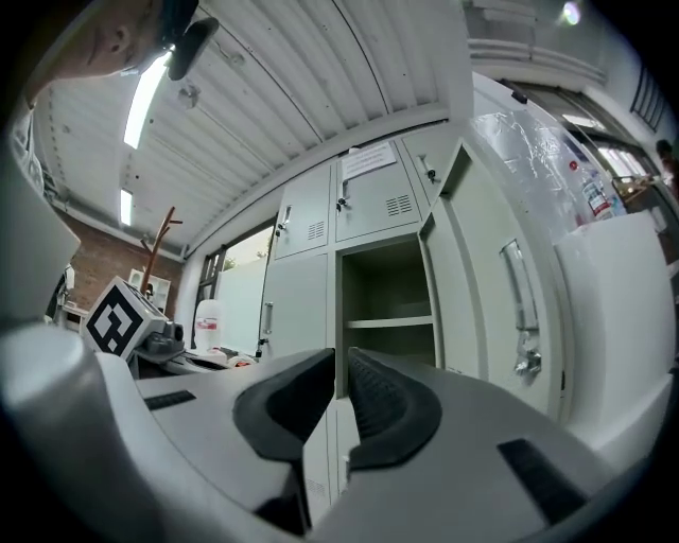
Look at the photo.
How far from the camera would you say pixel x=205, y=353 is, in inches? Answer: Maybe 41.2 in.
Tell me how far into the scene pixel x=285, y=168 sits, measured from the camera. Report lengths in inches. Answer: Around 63.7 in.
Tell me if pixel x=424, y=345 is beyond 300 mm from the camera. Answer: Yes.
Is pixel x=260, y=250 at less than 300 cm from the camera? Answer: Yes.
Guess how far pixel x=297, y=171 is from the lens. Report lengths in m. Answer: Roughly 1.570 m.
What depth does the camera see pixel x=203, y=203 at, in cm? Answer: Around 204.0 cm.
